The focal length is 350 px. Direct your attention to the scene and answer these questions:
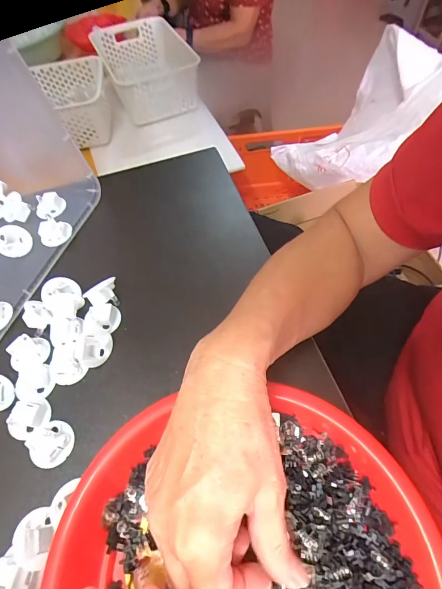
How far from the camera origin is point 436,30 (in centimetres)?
186.2

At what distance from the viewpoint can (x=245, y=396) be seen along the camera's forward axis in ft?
0.613

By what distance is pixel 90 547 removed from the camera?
22.3 centimetres

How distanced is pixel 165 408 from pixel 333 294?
0.513 ft

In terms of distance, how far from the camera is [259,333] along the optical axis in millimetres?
212

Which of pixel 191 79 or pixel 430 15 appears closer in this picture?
pixel 191 79

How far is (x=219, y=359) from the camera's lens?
0.649 ft

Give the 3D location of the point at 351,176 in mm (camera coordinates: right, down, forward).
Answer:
(331, -298, 882)

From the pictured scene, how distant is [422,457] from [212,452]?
0.865 feet

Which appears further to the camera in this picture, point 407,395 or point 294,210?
point 294,210

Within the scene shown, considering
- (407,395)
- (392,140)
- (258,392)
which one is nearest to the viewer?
(258,392)

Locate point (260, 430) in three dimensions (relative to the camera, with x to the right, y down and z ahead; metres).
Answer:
(0.021, 0.072, 0.184)

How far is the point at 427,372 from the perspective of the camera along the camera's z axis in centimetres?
32.7

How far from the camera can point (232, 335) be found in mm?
210

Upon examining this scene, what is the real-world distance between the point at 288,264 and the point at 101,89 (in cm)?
83.4

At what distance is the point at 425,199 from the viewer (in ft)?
0.811

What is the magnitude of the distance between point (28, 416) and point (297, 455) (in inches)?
8.05

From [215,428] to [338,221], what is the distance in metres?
0.218

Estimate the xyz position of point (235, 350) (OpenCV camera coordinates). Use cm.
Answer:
(0.8, 3.2, 20.0)

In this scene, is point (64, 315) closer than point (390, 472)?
No

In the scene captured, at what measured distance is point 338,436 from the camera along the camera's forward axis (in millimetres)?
242

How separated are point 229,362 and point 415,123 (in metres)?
0.915

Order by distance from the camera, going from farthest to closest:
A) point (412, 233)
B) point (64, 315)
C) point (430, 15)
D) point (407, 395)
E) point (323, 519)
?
point (430, 15)
point (407, 395)
point (64, 315)
point (412, 233)
point (323, 519)
